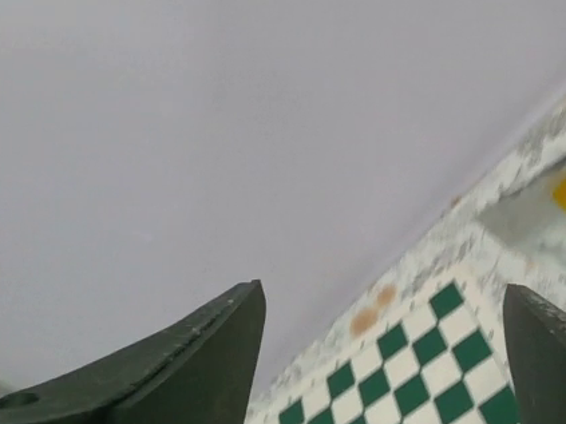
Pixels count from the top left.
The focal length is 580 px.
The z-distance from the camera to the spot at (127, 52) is 21.7 inches.
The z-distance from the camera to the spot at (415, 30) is 23.5 inches.
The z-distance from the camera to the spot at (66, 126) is 22.3 inches.
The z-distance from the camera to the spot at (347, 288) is 27.9 inches.
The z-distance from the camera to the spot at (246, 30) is 22.2 inches.
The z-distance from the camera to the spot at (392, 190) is 26.4 inches.
